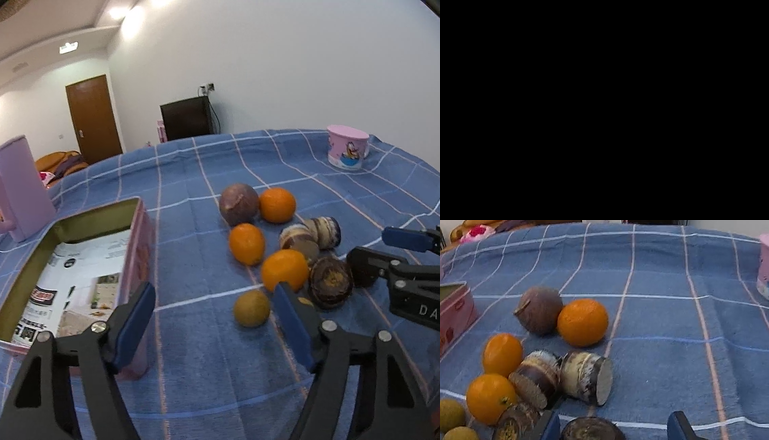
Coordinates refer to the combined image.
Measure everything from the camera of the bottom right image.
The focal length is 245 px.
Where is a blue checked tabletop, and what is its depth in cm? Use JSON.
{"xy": [748, 364], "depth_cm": 18.9}
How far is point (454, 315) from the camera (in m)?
0.24
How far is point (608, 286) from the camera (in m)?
0.33
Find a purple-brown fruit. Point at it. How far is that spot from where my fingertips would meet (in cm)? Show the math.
Where the fingertips would meet: at (613, 419), depth ≈ 12.9 cm
Purple-brown fruit: at (539, 310), depth ≈ 21.2 cm
Ahead = object depth - fingertip depth = 21.2 - 12.9 = 8.3 cm
Right of the fingertips ≈ -6.7 cm
Down from the fingertips ≈ -7.4 cm
Straight-line distance = sqrt(ahead^2 + right^2 + down^2) = sqrt(8.3^2 + (-6.7)^2 + (-7.4)^2) = 13.0 cm
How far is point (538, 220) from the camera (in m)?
3.76
